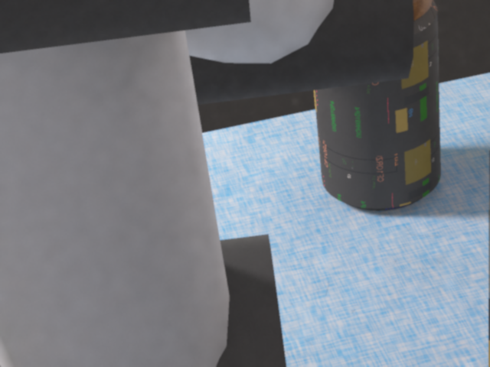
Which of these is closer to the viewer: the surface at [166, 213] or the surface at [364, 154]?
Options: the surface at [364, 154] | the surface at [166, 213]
the surface at [166, 213]
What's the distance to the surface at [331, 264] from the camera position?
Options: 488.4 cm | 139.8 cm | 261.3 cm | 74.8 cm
74.8 cm
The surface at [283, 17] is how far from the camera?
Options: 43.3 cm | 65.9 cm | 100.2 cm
43.3 cm
